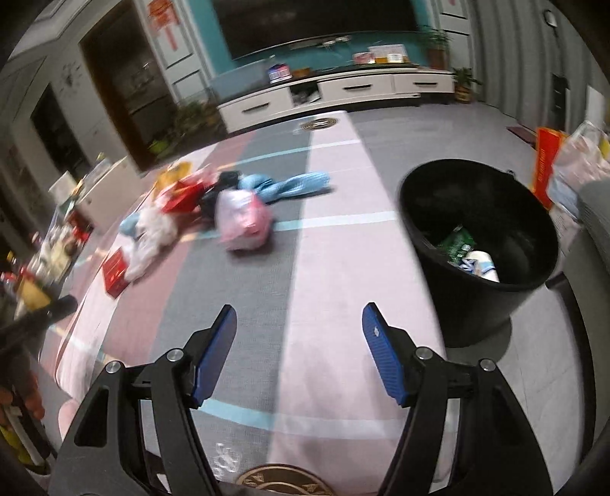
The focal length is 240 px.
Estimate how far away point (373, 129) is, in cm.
138.7
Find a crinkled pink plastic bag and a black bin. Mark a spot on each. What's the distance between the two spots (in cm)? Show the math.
Crinkled pink plastic bag: pixel (242, 218), depth ~ 22.7 cm
Black bin: pixel (443, 195), depth ~ 30.8 cm
Offset across the image ~ 28.1 cm
Depth offset = 30.8 - 22.7 = 8.1 cm
Total distance = sqrt(offset across the image**2 + depth offset**2) = sqrt(28.1**2 + 8.1**2) = 29.2 cm
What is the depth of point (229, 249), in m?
0.278
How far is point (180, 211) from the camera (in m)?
0.294
